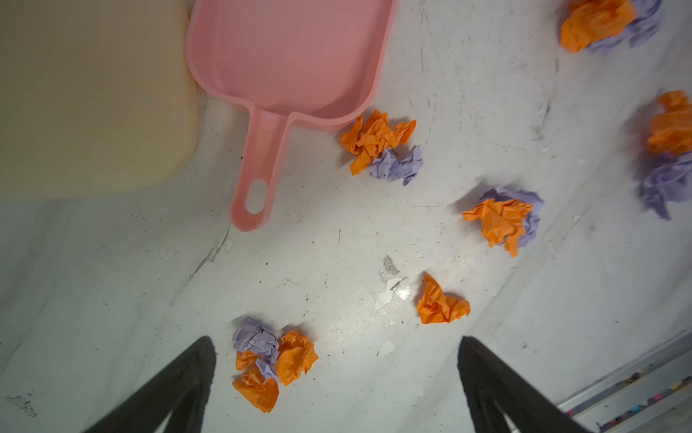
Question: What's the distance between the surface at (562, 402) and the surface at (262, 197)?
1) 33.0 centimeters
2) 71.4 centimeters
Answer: 1

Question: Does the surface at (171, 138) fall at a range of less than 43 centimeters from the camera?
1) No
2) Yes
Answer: 2

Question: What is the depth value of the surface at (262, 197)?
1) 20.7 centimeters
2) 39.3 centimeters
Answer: 1

